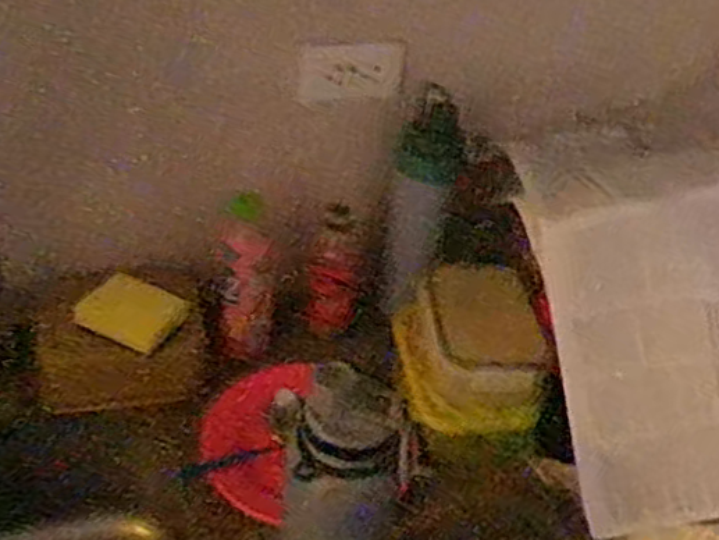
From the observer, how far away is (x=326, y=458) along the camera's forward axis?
3.093 feet

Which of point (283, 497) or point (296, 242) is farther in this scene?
point (296, 242)

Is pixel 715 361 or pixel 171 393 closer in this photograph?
pixel 715 361

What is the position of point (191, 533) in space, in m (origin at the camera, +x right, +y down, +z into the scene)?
(-0.171, 0.267, 0.904)

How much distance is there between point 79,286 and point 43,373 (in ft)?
0.374

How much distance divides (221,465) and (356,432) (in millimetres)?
152

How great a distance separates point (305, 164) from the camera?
1.012 metres

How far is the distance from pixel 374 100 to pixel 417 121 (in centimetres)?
6.8

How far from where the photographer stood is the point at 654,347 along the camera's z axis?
893 millimetres

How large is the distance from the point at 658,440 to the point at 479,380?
7.44 inches

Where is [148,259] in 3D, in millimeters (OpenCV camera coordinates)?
(-225, -11, 948)

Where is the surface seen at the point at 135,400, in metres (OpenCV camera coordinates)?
(-0.255, 0.148, 1.016)

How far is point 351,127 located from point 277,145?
0.304 feet

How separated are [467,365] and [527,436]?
0.097 meters

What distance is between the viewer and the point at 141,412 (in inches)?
40.29

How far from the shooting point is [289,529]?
89.5 cm

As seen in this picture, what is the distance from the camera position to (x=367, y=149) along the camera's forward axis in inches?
40.93

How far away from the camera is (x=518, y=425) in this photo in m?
0.943

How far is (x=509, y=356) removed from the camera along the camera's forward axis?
3.128ft

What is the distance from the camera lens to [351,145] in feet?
3.381

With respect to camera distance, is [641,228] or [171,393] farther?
[171,393]
